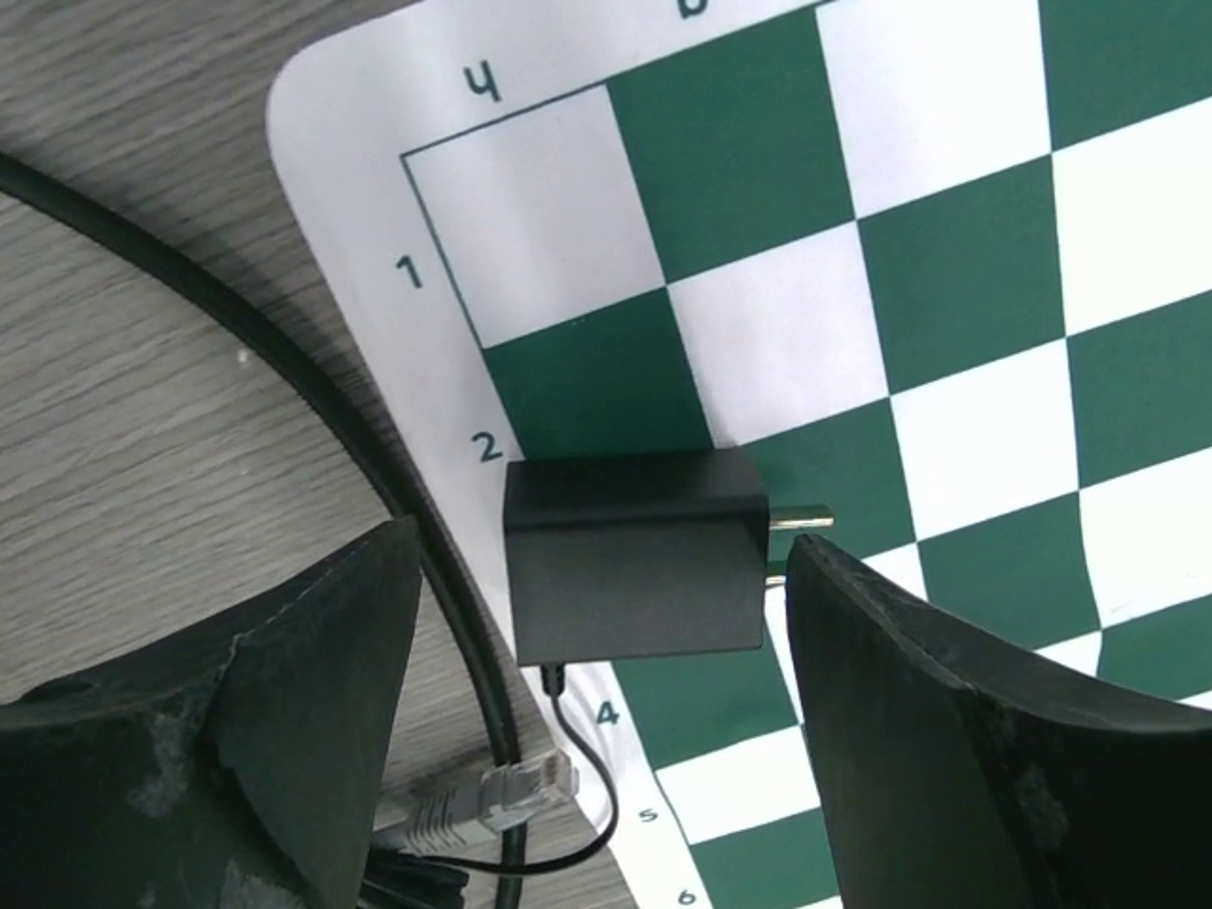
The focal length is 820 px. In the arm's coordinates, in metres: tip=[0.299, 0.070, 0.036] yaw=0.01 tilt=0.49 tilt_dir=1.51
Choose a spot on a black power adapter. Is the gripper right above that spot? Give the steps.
Black power adapter: at (637, 553)
Going straight down, the gripper lands at: (593, 549)
Error right in the picture ≈ 0.008 m
Error up in the picture ≈ -0.001 m
Picture right, in the arm's axes = (cos(yaw), sin(yaw)) = (cos(0.01), sin(0.01)) = (1.000, 0.010)
Picture up, in the arm's axes = (-sin(yaw), cos(yaw)) = (-0.010, 1.000)
Move = error right × picture right + error up × picture up = 0.008 × (1.000, 0.010) + (-0.001) × (-0.010, 1.000) = (0.008, -0.001) m
Goal = tip + move = (0.299, 0.070) + (0.008, -0.001) = (0.307, 0.069) m
Distance to move = √(0.008² + (-0.001)²) = 0.008 m
Lined up (within 0.02 m)? 0.008 < 0.02, so yes
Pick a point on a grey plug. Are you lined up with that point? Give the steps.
Grey plug: at (489, 803)
Going straight down, the gripper lands at: (593, 549)
Error right in the picture ≈ -0.024 m
Error up in the picture ≈ -0.074 m
Picture right, in the arm's axes = (cos(yaw), sin(yaw)) = (cos(0.01), sin(0.01)) = (1.000, 0.010)
Picture up, in the arm's axes = (-sin(yaw), cos(yaw)) = (-0.010, 1.000)
Move = error right × picture right + error up × picture up = -0.024 × (1.000, 0.010) + (-0.074) × (-0.010, 1.000) = (-0.023, -0.074) m
Goal = tip + move = (0.299, 0.070) + (-0.023, -0.074) = (0.276, -0.004) m
Distance to move = √((-0.023)² + (-0.074)²) = 0.077 m
Lined up (within 0.02 m)? 0.077 ≥ 0.02, so no
